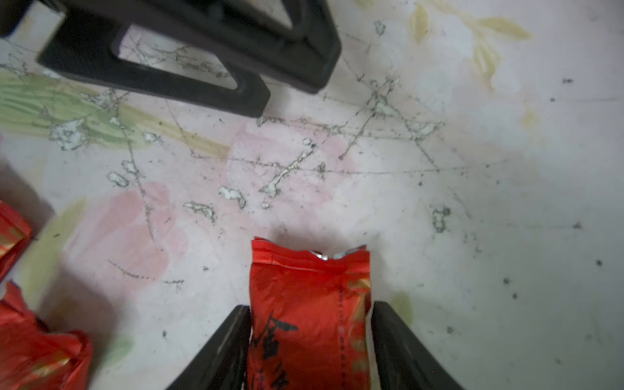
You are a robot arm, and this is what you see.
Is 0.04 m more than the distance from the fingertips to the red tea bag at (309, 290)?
Yes
